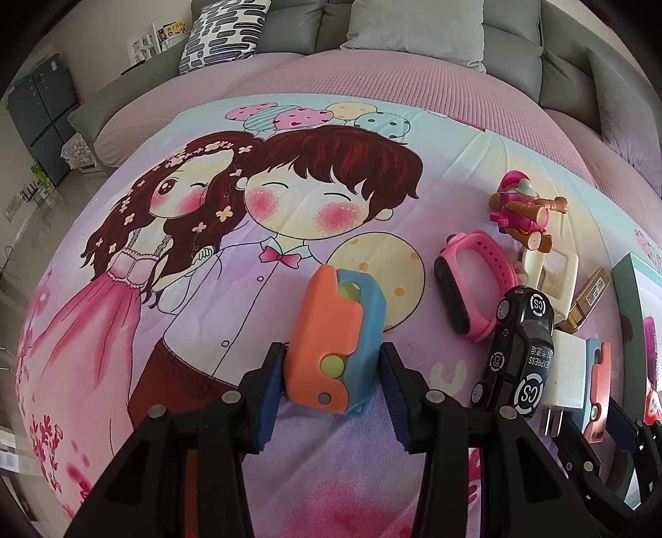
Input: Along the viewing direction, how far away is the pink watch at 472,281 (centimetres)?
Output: 13.8 cm.
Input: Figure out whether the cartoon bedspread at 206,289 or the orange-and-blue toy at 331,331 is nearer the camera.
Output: The orange-and-blue toy.
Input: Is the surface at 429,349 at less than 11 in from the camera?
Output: Yes.
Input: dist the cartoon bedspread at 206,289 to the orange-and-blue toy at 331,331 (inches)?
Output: 3.5 in.
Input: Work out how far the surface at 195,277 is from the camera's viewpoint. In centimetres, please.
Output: 15.0 cm.
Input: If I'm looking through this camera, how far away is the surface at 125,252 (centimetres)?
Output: 16.4 cm.
